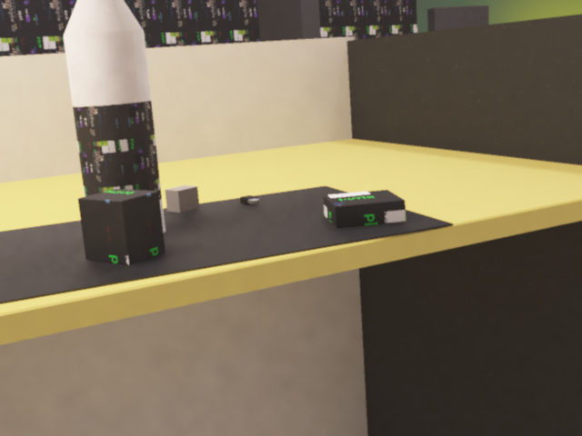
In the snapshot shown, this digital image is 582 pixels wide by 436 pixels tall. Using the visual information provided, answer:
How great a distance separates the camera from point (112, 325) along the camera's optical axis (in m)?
1.55

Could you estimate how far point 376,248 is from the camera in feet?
2.52

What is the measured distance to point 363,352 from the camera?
1.86 meters

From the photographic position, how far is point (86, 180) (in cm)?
82.3

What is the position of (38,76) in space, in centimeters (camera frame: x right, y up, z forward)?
(-48.9, 27.4, 141.0)

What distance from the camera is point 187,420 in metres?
1.67

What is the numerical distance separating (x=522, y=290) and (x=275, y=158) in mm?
543

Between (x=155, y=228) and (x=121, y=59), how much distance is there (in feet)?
0.63

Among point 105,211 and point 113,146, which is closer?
point 105,211

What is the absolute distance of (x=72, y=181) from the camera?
136.6 centimetres

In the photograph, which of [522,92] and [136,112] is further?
[522,92]

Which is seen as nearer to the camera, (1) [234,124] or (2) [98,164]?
(2) [98,164]

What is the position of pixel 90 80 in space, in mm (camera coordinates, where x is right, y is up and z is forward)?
(-217, 149, 788)

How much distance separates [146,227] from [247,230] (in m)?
0.14

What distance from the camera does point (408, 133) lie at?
153.3 centimetres

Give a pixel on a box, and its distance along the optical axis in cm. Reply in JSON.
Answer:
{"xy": [122, 225], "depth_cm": 71.8}

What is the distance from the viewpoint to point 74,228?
924 millimetres

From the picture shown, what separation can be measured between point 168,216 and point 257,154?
0.63 m
